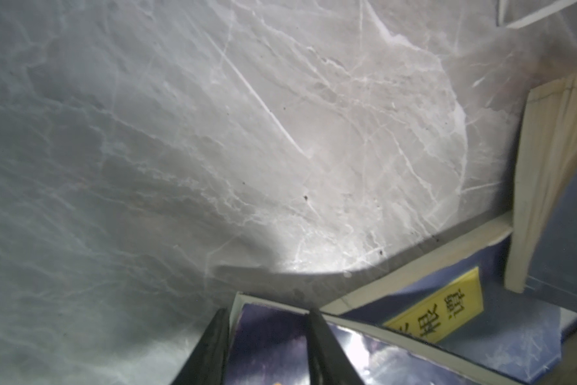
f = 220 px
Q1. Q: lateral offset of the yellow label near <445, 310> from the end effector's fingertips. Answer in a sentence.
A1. The lateral offset of the yellow label near <445, 310> from the gripper fingertips is 10.7 cm to the right.

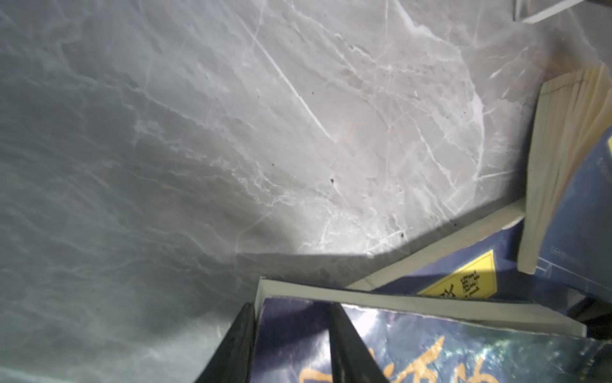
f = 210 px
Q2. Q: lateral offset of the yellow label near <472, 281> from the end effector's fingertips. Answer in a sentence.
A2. The lateral offset of the yellow label near <472, 281> from the gripper fingertips is 11.7 cm to the right.

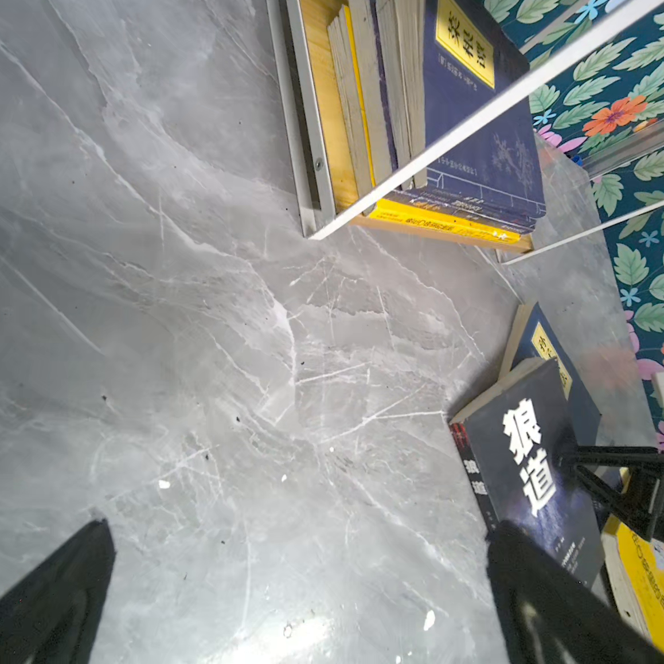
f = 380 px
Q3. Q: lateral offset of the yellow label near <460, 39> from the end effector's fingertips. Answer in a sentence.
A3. The lateral offset of the yellow label near <460, 39> from the gripper fingertips is 11.3 cm to the right.

